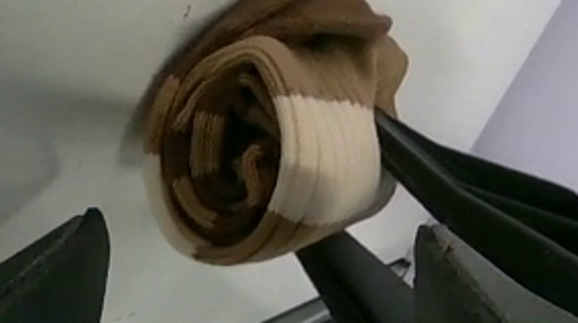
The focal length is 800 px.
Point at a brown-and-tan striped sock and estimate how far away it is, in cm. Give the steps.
Location: (259, 139)
Edges: (226, 10), (323, 234)
Size in the image = sqrt((323 - 226)**2 + (234 - 10)**2) = 244 px
Actual size ~ 5.5 cm
Depth = focal length * actual size / size in the image = 800 * 5.5 / 244 = 18.0 cm
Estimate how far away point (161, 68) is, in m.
0.176
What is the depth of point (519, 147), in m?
0.703
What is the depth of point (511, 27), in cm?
52.4
